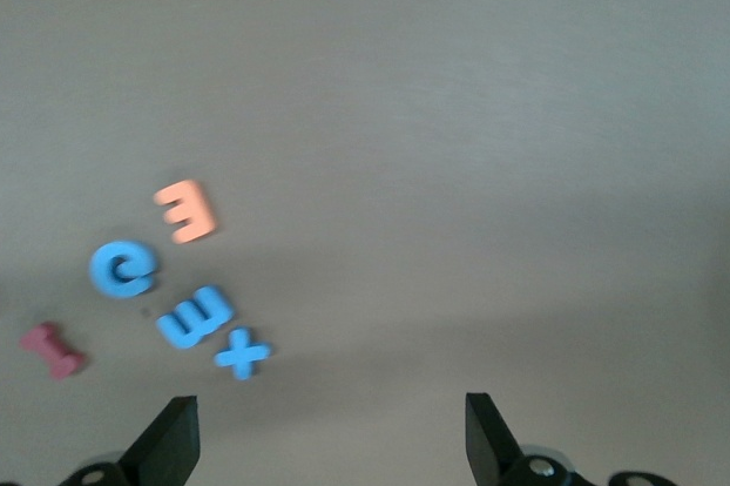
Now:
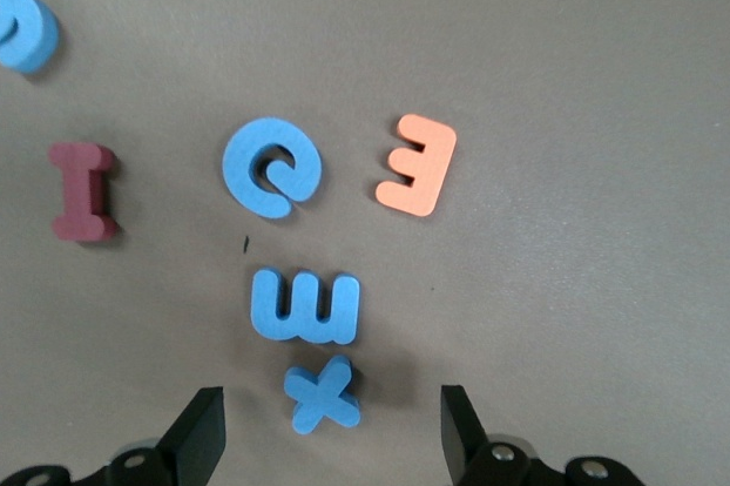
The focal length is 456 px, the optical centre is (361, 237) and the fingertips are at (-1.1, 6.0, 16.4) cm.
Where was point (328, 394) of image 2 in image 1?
[243, 349]
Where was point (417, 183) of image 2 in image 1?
[193, 219]
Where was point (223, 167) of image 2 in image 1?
[99, 288]
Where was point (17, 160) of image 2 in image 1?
[10, 361]
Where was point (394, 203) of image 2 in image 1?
[192, 236]
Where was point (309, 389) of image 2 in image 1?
[231, 354]
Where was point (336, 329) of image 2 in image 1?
[218, 316]
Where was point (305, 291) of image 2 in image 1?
[187, 311]
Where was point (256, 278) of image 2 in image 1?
[158, 325]
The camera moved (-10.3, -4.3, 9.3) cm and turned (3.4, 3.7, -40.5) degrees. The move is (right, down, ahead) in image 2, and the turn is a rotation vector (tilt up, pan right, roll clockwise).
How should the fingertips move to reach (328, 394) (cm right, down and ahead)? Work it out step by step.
Same point in image 1: (243, 349)
Lens distortion: small
Without the rotation = (243, 349) rotated by (-3.4, -3.7, 40.5) degrees = (156, 261)
Parallax in x = 156 - 328 = -172 px
Pixels from centre = 156 - 361 = -205 px
Depth = (focal length * move right - pixels from centre * move ahead) / parallax = (456 * (-10.3) - (-205) * 9.3) / (-172) = (-4696.8 - (-1906.5)) / (-172) = -2790.3 / (-172) = 16.2 cm
Right of the camera = (x - centre x) * depth / focal length = (328 - 361) * 16.2 / 456 = -1.2 cm
Down from the camera = (y - centre y) * depth / focal length = (394 - 237) * 16.2 / 456 = 5.6 cm
From the fingertips = (right, down, depth) - fingertips = (-1.2, 5.6, 16.2) - (-1.1, 6.0, 16.4) = (-0.1, -0.4, -0.2) cm
If I closed now, would that point be between the fingertips? yes
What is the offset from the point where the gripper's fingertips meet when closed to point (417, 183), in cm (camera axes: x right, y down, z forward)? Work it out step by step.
Same point in image 1: (193, 219)
Lens distortion: small
Without the rotation = (193, 219) rotated by (-3.4, -3.7, 40.5) degrees = (207, 127)
Parallax in x = 207 - 417 = -210 px
Pixels from centre = 207 - 361 = -154 px
Depth = (focal length * move right - pixels from centre * move ahead) / parallax = (456 * (-10.3) - (-154) * 9.3) / (-210) = (-4696.8 - (-1432.2)) / (-210) = -3264.6 / (-210) = 15.5 cm
Right of the camera = (x - centre x) * depth / focal length = (417 - 361) * 15.5 / 456 = 1.9 cm
Down from the camera = (y - centre y) * depth / focal length = (183 - 237) * 15.5 / 456 = -1.8 cm
From the fingertips = (right, down, depth) - fingertips = (1.9, -1.8, 15.5) - (-1.1, 6.0, 16.4) = (3.0, -7.8, -0.9) cm
If I closed now, would that point be between the fingertips? no
